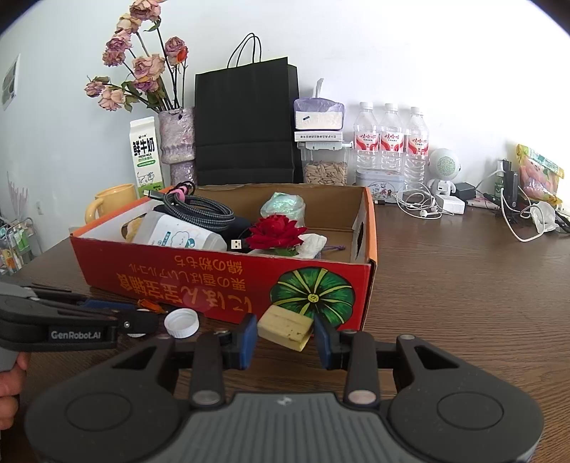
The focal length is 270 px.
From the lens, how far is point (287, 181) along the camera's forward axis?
0.588 meters

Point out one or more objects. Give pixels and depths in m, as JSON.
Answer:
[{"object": "tan block", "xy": [285, 328], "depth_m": 0.143}]

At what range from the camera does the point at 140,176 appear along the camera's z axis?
0.608 metres

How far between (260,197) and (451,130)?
540 mm

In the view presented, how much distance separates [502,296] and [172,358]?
1.047 feet

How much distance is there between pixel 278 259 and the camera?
0.172m

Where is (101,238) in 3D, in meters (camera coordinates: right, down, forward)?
(-0.241, -0.025, 0.286)

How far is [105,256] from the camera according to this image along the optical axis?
0.744 feet

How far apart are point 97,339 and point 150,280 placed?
109 millimetres

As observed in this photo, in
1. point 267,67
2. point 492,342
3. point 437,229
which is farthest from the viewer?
point 267,67

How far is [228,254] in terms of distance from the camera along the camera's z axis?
7.11 inches

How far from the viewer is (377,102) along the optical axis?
0.551 meters

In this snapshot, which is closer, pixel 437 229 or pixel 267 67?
pixel 437 229

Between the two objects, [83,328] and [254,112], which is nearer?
[83,328]

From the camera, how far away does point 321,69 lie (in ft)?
1.792

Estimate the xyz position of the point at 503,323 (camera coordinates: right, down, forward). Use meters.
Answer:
(0.213, 0.065, 0.187)

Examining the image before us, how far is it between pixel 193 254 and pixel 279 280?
2.68 inches

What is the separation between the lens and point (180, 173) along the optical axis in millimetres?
657
